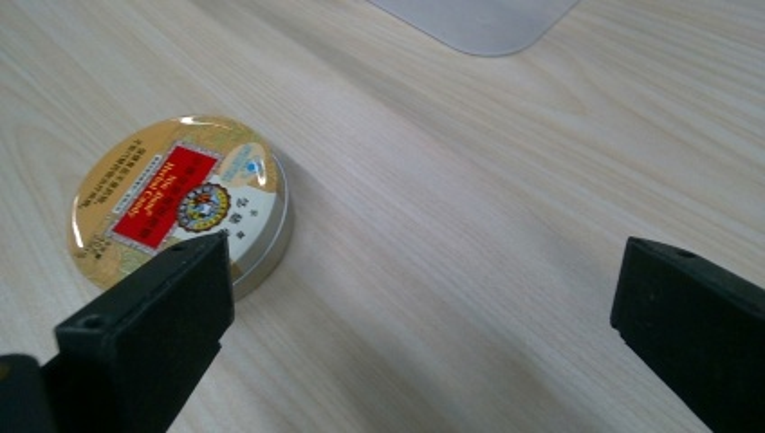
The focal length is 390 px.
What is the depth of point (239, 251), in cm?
11.9
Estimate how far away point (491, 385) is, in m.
0.121
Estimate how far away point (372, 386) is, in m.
0.122
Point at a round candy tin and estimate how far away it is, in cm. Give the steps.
Location: (186, 183)
Opposite edges: (76, 195), (290, 212)
Apparent span = sqrt((290 - 76)^2 + (212 - 195)^2) = 215 px
Physical span ≈ 7.2 cm
Distance = focal length * physical span / apparent span = 390 * 7.2 / 215 = 13.1 cm
